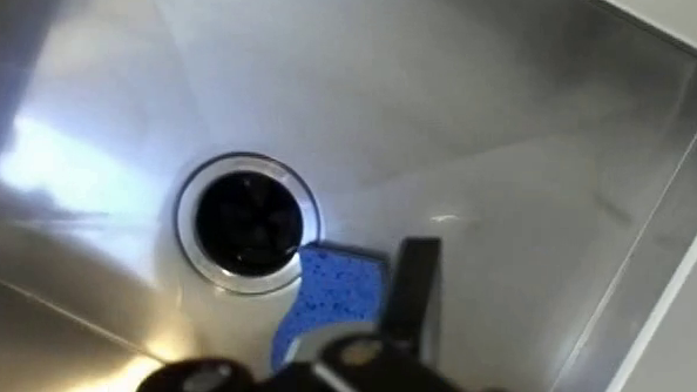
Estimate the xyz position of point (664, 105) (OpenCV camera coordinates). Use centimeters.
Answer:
(24.2, -7.0, 63.2)

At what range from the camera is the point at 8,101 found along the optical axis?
0.747m

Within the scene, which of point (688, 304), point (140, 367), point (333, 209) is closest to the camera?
point (688, 304)

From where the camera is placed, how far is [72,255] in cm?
76.3

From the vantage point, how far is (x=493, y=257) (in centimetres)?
68.7

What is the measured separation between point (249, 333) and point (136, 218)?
131mm

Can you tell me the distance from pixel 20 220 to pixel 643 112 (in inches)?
20.16

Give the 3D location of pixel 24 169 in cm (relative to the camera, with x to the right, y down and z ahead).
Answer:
(-25.6, -2.2, 75.7)

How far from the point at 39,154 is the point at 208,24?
178 millimetres

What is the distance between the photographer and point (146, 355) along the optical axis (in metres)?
0.770

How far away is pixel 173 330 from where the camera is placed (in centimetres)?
76.0

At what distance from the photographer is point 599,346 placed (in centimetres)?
62.0

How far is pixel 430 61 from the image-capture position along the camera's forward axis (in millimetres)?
665

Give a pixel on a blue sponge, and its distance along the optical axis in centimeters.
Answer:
[336, 285], 70.0 centimeters

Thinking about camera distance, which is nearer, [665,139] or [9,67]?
[665,139]

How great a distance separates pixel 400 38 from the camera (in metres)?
0.666

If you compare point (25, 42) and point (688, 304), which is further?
point (25, 42)

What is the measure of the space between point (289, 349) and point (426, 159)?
7.48 inches

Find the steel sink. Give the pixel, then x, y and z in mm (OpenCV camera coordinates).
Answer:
[515, 53], at (128, -110, 649)
